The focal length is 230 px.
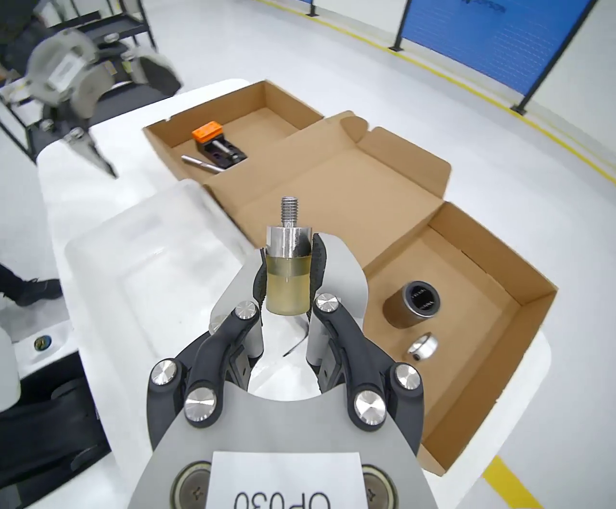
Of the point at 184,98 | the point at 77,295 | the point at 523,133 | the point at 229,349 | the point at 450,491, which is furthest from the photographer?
the point at 523,133

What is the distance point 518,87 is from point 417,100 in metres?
0.996

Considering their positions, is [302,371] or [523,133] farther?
[523,133]

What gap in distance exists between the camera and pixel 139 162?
0.515 m

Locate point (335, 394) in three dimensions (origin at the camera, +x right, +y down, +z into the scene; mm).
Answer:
(12, 40, 62)

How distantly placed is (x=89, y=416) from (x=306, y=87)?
7.965 feet

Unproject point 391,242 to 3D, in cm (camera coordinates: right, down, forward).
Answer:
(14.6, -0.8, 34.2)

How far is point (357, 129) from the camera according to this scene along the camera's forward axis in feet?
1.502

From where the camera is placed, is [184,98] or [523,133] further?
[523,133]

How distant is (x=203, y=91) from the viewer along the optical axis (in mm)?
656

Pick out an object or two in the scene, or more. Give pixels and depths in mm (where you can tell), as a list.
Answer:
- orange-and-black clamp [212, 141]: 499 mm
- silver ring [423, 347]
- yellowish rubber bumper [286, 283]: 119 mm
- dark bearing sleeve [413, 303]: 305 mm
- steel rod [199, 164]: 490 mm

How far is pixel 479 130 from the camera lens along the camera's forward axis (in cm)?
172.3

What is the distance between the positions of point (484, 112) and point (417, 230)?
2.363 m

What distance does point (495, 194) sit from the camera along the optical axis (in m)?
1.402

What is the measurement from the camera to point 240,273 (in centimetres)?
10.9

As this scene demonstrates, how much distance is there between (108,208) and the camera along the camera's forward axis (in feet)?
1.470

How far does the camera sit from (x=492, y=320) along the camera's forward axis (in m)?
0.348

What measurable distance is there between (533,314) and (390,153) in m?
0.345
